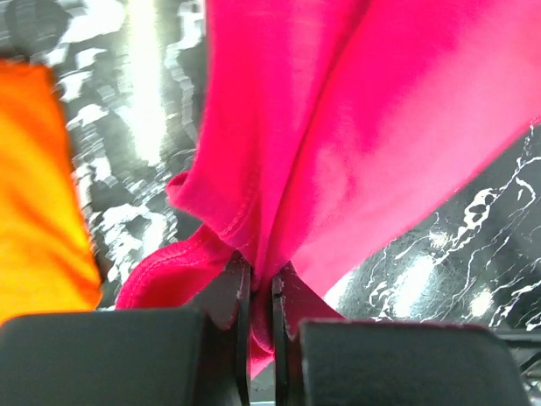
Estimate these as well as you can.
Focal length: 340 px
1. In this image, which is closer: pixel (37, 256) or pixel (403, 391)?
pixel (403, 391)
2. In this image, which is closer: pixel (187, 84) or pixel (504, 154)?
pixel (187, 84)
3. In this image, which is closer: pixel (128, 156) or pixel (75, 14)?
pixel (75, 14)
4. What's the z-distance of pixel (115, 55) from the camera in millimetres? Number only.
192
